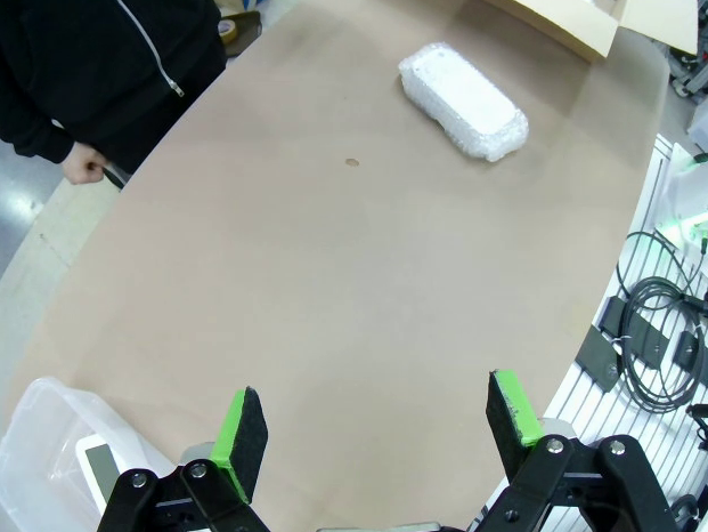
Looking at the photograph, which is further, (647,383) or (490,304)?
(647,383)

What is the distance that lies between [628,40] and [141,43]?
2.671 feet

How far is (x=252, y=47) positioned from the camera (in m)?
0.541

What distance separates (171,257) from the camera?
469 millimetres

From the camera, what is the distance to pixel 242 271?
1.527ft

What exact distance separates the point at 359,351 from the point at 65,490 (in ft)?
1.464

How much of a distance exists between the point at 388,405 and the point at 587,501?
35.6 centimetres

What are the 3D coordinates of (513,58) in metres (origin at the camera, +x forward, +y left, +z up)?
(0.536, -0.240, 0.312)

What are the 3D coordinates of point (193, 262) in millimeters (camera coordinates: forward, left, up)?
(468, 192, 5)

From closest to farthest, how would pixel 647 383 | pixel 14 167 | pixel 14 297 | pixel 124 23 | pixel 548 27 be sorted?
pixel 124 23 < pixel 548 27 < pixel 647 383 < pixel 14 297 < pixel 14 167

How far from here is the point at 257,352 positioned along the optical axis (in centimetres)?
44.5

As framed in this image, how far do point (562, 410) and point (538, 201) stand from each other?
1.082 feet

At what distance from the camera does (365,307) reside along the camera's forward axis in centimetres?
45.6

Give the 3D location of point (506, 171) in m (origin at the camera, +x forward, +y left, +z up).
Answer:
(0.493, -0.194, 0.120)

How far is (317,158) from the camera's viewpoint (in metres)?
0.497

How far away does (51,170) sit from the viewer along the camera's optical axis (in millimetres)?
1504

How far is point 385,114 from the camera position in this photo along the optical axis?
511 mm

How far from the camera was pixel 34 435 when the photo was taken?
14.10 inches

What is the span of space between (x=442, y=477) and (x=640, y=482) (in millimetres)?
385

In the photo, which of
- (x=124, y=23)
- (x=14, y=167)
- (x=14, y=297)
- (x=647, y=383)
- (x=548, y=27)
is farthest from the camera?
(x=14, y=167)

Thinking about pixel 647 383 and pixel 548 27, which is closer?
pixel 548 27

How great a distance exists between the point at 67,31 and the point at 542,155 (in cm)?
64.6
